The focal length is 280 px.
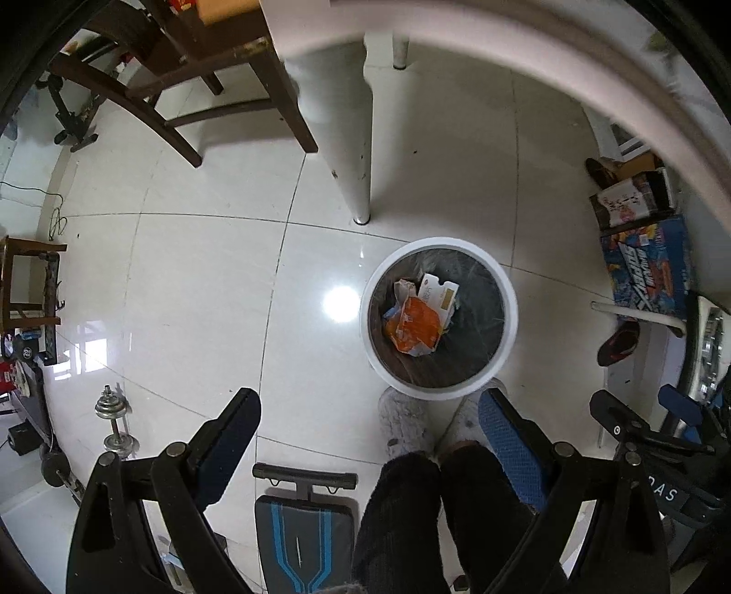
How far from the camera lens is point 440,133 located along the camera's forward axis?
653 millimetres

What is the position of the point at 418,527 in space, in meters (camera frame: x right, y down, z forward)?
(0.084, 0.356, 0.354)

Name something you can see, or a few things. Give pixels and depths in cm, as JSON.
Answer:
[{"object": "white carton", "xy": [438, 292], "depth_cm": 53.4}, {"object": "round white trash bin", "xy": [510, 315], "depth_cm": 40.0}, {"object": "weight bench", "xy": [304, 525], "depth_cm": 60.1}, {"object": "white table leg", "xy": [354, 136], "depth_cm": 25.6}, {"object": "orange crumpled wrapper", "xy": [413, 327], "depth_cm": 52.5}]

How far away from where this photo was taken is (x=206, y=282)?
2.267 feet

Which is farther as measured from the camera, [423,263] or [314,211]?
[314,211]

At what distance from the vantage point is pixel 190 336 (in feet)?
2.294

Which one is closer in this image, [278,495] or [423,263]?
[423,263]

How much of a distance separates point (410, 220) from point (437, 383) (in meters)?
0.414

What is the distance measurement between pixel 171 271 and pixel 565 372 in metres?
1.224

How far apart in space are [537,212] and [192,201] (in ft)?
3.336

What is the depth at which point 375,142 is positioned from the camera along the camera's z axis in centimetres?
66.1

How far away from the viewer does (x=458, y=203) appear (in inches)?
26.02

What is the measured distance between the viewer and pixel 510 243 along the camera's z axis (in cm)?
66.0

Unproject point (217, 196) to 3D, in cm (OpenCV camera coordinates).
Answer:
(-43.7, -33.2, 68.1)

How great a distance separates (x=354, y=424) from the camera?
692 mm

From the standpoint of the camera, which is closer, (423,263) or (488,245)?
(423,263)

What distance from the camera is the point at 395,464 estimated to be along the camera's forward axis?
0.559 meters

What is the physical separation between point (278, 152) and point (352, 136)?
54.8 cm
